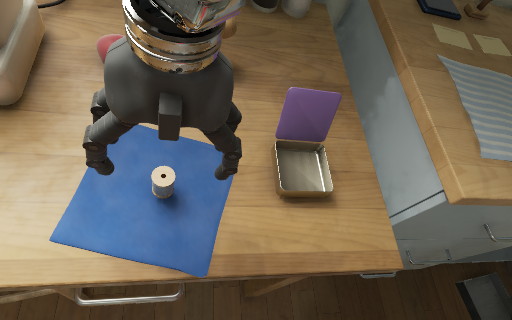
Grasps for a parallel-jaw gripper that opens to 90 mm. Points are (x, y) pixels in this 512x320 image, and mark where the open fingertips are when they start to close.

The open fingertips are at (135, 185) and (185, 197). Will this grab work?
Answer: Yes

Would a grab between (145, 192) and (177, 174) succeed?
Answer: Yes

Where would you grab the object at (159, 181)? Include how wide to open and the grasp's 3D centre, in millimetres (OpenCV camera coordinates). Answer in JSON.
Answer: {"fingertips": [[143, 185], [181, 185]], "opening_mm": 51, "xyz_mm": [-129, 36, 424]}

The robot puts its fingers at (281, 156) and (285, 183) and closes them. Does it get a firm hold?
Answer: No

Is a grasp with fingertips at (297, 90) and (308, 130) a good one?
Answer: Yes

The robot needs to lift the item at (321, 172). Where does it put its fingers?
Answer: [[309, 158], [332, 157]]

